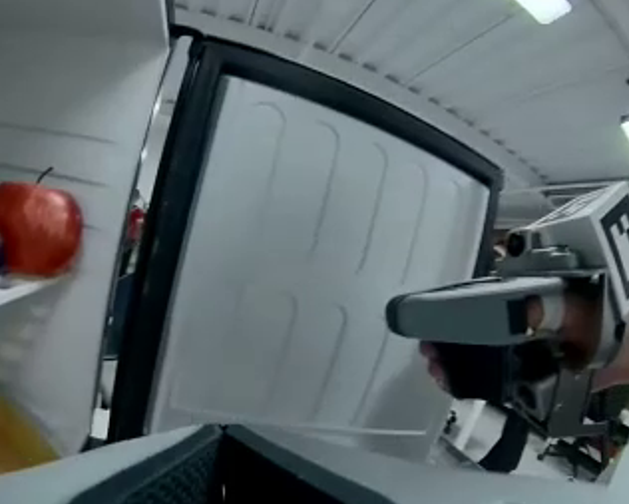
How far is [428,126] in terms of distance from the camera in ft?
1.178

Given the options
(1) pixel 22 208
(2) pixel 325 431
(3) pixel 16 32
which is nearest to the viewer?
(1) pixel 22 208

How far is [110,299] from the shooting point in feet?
0.770

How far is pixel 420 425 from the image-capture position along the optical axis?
36.7 cm

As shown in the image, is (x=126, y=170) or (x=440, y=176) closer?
(x=126, y=170)

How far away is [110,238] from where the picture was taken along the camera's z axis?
0.233 m

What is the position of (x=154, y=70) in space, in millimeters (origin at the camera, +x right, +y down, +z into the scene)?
(-142, -181, 241)

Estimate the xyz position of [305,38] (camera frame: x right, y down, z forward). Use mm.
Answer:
(18, -1909, 2488)

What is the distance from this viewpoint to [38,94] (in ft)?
0.635

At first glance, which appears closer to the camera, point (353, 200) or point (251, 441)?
point (251, 441)

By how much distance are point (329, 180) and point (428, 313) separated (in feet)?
0.647

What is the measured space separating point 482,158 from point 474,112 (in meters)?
3.336

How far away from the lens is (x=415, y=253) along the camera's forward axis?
0.370 metres

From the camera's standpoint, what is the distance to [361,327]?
0.349 meters

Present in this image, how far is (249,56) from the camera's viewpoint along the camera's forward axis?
0.274m

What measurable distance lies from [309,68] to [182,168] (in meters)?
0.172

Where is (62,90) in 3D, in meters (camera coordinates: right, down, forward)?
(-0.224, -0.165, 0.204)

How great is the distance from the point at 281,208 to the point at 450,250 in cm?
22.5

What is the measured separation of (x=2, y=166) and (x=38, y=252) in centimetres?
13.2

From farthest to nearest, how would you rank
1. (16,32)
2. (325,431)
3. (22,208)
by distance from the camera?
1. (325,431)
2. (16,32)
3. (22,208)

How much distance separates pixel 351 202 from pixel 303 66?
15.2 cm

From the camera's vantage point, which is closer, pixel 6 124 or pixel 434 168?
pixel 6 124

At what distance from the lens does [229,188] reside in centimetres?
28.4
